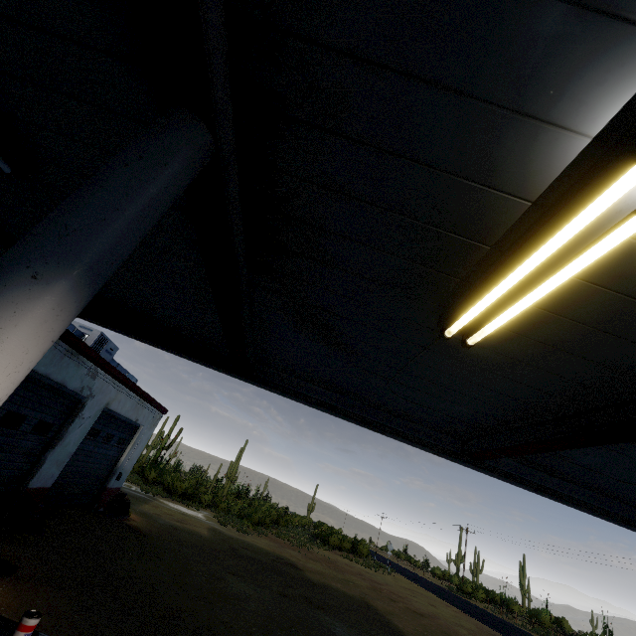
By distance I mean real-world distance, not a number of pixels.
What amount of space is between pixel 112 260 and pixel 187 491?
35437 mm

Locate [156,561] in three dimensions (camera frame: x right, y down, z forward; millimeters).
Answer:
(-4935, 7456, 9719)

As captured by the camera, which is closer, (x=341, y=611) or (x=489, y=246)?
(x=489, y=246)

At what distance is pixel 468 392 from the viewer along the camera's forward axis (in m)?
3.46

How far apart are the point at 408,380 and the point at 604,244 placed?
8.31 ft

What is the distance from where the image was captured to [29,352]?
1020 millimetres

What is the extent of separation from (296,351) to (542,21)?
350 cm

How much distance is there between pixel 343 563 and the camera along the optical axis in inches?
1099

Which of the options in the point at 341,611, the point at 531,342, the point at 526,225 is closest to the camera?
the point at 526,225

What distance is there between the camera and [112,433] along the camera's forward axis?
1140cm

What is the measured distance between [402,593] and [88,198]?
100ft

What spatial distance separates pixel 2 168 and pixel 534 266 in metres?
3.73

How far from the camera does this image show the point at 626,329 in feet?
6.64

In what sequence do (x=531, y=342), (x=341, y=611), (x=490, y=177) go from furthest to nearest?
(x=341, y=611) > (x=531, y=342) > (x=490, y=177)

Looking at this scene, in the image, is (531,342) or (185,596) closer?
(531,342)

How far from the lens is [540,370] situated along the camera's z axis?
8.84ft

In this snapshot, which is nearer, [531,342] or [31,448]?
[531,342]

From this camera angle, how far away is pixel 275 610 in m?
9.37

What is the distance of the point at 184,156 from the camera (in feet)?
4.78

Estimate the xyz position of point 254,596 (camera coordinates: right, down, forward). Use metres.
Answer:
(-1.96, 8.66, 9.88)

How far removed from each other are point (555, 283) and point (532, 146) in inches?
27.6

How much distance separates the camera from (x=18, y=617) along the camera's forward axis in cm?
479

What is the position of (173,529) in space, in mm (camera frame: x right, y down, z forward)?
(-6934, 10127, 15250)
